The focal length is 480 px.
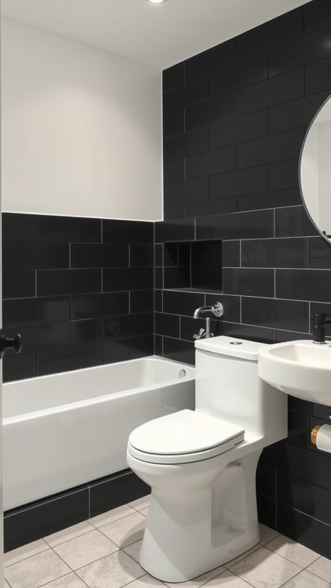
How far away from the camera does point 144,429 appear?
6.99 ft

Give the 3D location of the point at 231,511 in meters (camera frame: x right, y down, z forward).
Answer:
(0.32, 1.05, 2.33)

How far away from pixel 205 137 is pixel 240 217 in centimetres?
63

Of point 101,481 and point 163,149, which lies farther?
point 163,149

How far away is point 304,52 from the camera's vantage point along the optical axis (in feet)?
7.77

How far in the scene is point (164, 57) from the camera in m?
3.09

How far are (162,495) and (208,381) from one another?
2.08ft

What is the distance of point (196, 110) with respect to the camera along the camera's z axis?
302 cm

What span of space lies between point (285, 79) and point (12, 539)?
8.50 ft

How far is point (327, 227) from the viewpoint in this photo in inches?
89.2

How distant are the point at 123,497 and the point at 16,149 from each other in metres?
2.00

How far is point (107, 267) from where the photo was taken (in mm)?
3116

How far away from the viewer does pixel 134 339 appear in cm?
330

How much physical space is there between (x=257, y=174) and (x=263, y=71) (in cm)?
54

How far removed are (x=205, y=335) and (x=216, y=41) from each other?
1.73 m

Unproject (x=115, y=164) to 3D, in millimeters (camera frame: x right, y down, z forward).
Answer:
(-323, -841, 3126)

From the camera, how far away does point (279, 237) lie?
8.15ft

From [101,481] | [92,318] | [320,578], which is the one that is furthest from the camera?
[92,318]

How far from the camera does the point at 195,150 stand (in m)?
3.06

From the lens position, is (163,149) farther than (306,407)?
Yes

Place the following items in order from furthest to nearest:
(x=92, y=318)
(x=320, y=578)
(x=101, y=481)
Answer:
(x=92, y=318)
(x=101, y=481)
(x=320, y=578)

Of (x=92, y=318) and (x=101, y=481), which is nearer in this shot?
(x=101, y=481)

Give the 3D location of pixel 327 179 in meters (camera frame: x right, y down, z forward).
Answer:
(0.76, -0.54, 2.27)
